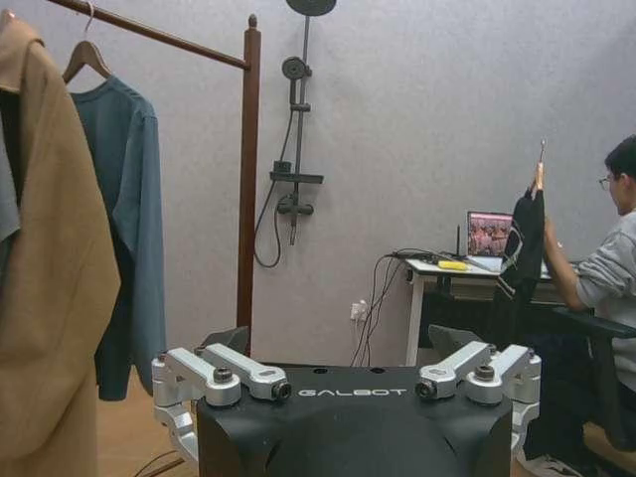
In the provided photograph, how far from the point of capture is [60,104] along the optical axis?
25.23 inches

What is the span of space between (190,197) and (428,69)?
4.795ft

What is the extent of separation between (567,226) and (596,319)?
1.258 metres

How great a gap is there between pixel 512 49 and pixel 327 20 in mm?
1000

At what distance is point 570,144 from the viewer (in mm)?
2148

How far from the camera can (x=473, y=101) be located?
2109 millimetres

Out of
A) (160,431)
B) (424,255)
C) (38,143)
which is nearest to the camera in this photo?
(38,143)

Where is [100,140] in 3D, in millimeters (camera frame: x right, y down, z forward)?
(-474, -224, 838)

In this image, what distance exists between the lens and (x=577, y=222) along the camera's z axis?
220.4 cm

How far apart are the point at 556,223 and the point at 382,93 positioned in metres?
1.198

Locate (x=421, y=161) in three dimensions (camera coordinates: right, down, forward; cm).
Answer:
(55.6, -45.3, 214.4)

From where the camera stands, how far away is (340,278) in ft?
7.259

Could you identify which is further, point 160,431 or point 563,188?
point 563,188

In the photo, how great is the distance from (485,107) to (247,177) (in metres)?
1.546

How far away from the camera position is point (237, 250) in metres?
2.175

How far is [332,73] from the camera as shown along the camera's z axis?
2079 millimetres

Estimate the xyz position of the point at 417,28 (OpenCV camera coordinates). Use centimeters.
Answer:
(51.6, -114.3, 205.8)

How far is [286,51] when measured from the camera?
81.02 inches

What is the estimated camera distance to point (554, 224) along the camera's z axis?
2154 millimetres

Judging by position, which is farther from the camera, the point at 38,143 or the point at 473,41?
the point at 473,41

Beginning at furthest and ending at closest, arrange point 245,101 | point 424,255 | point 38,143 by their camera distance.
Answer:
1. point 424,255
2. point 245,101
3. point 38,143

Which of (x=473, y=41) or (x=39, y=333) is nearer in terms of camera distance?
(x=39, y=333)

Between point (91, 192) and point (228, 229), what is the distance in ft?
4.898
